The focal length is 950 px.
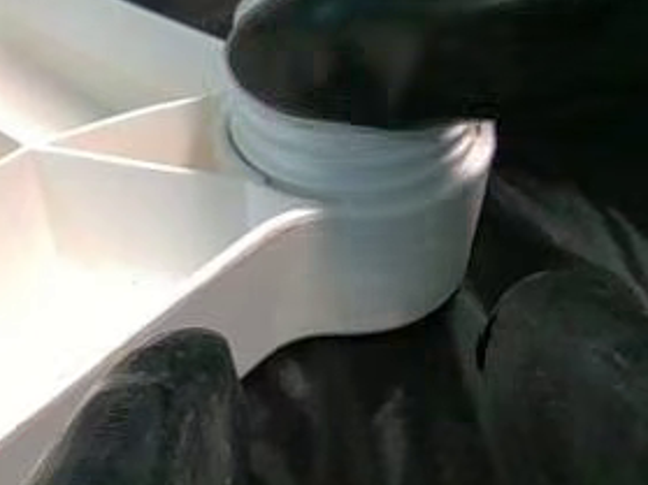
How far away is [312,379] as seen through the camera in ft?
0.493

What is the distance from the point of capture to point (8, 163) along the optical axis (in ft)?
0.474

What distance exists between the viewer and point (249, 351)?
14.6 centimetres

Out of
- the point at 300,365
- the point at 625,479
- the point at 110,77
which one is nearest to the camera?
the point at 625,479

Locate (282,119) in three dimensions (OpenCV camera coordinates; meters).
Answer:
(-0.006, -0.018, 0.139)

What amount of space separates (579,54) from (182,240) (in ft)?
0.226

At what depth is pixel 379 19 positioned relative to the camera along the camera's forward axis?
0.393 ft

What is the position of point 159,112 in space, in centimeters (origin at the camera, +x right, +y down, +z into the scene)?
(-2.8, -2.2, 15.7)

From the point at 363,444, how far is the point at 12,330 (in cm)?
6.0

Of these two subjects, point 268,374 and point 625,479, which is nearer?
point 625,479

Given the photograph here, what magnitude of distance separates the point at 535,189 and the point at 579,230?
0.045 ft

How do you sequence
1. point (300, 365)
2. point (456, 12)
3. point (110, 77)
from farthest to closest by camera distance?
point (110, 77), point (300, 365), point (456, 12)

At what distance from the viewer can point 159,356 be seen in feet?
0.291

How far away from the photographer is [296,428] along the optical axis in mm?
142

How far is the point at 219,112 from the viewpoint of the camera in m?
0.158

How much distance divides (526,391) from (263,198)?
0.207 ft

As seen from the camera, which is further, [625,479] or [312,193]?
[312,193]

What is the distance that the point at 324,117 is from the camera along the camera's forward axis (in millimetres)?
133

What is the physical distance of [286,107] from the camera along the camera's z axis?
0.135 meters

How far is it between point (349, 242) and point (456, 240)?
0.020m

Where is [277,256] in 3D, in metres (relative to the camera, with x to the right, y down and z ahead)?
(-0.007, 0.002, 0.140)

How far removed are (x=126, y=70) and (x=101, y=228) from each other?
59mm
